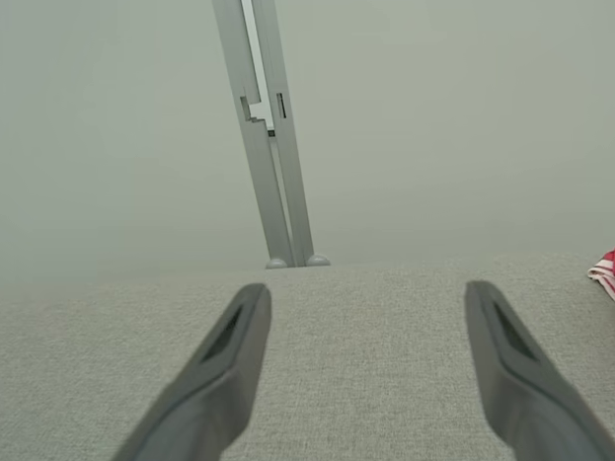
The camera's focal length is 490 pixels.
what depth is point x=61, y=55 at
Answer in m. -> 0.751 metres
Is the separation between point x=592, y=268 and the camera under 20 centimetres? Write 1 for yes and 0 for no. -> 0
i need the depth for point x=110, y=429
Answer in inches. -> 12.0 inches
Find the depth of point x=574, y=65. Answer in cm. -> 63.2 centimetres
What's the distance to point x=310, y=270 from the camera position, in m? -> 0.485 metres
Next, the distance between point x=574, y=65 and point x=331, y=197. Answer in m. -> 0.384 metres
